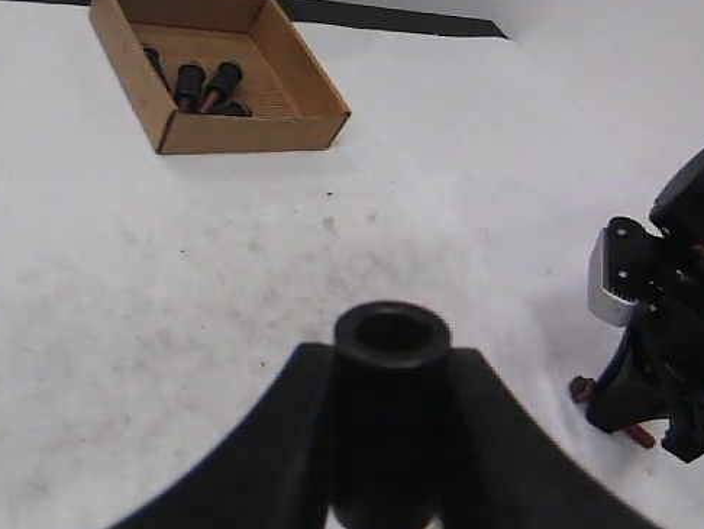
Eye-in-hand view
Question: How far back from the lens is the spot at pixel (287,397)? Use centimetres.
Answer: 9.8 centimetres

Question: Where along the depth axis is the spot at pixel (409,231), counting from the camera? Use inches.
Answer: 21.8 inches

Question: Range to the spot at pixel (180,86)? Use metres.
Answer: 0.522 metres

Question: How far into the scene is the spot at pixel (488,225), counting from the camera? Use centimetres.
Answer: 61.0 centimetres

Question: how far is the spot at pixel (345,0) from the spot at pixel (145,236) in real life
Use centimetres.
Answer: 88.9 centimetres

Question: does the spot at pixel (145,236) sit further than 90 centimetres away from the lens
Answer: no

